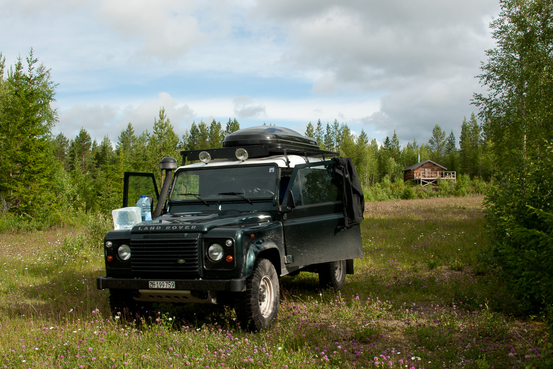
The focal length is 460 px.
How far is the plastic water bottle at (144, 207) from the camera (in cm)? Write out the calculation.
Opposite edges: (143, 194), (143, 221)
True size ≈ 38.9 cm
Apparent size = 221 - 194 = 27 px
Depth = focal length · true size / apparent size = 460 · 38.9 / 27 = 662.7 cm
